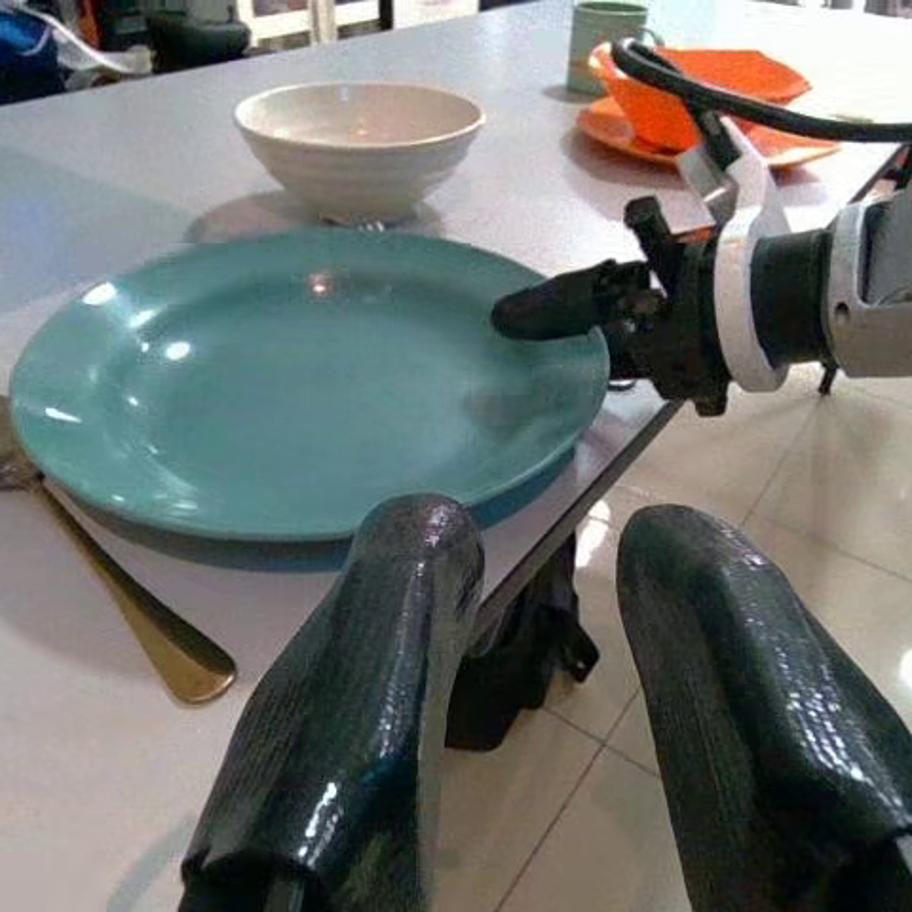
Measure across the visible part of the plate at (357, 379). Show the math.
True size: about 21.2 cm
Edges: (16, 427), (603, 345)
Size in pixels = sqrt((603 - 16)^2 + (427 - 345)^2) = 593 px
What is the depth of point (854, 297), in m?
0.235
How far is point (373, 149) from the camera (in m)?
0.417
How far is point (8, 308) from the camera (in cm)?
36.6
